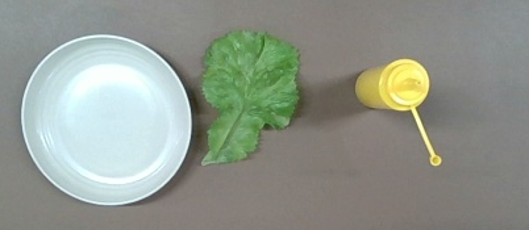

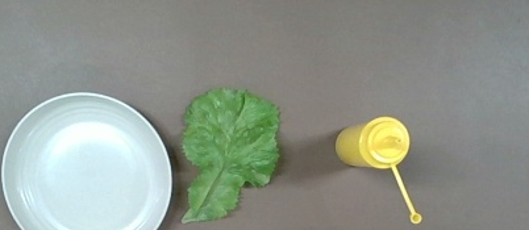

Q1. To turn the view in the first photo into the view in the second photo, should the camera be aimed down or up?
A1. Up.

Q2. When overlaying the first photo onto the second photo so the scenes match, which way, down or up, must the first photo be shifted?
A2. Down.

